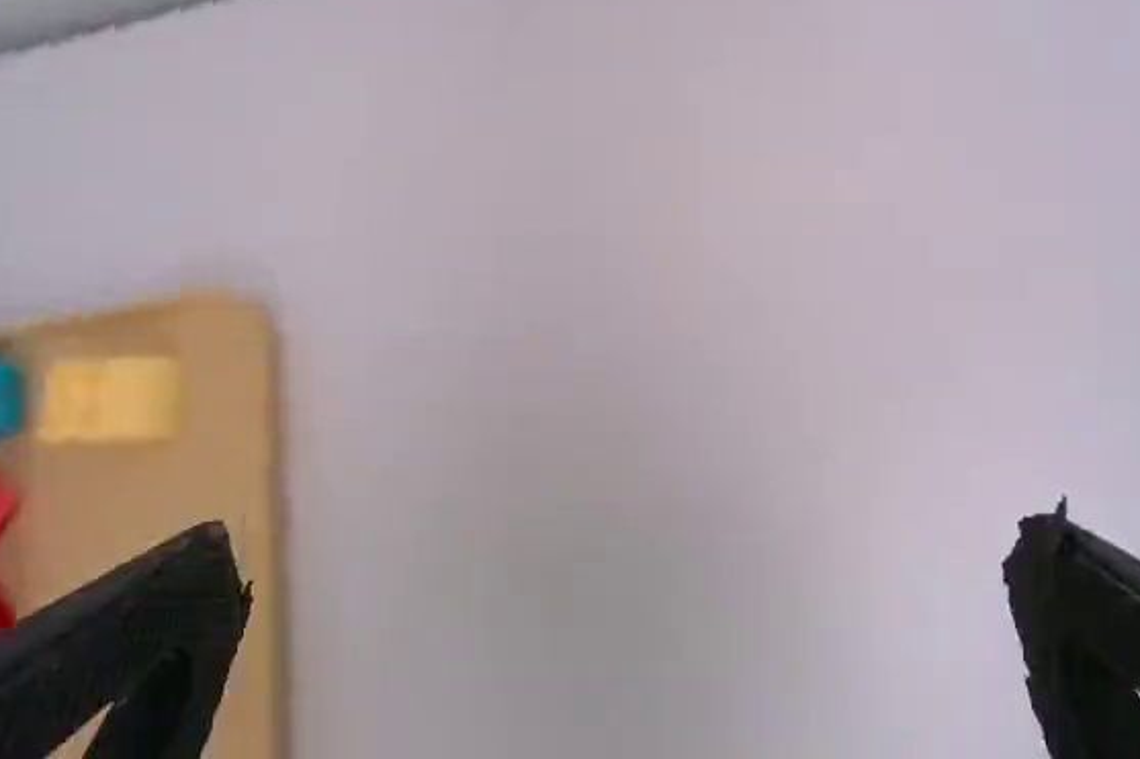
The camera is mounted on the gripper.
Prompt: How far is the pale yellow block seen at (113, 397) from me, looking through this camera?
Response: 31.7 cm

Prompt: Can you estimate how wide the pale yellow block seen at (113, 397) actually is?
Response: 3.5 cm

